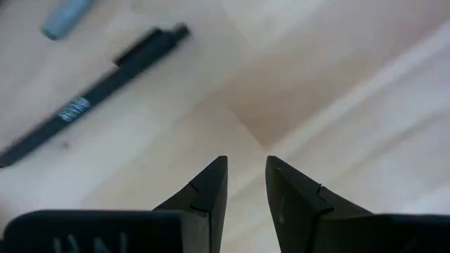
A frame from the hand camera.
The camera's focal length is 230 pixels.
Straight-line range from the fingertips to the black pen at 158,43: 7.6 cm.
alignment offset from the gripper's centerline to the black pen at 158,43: Left: 4.4 cm; up: 5.7 cm.
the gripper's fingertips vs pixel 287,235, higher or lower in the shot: Higher.
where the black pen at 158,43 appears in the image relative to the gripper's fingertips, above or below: Above.
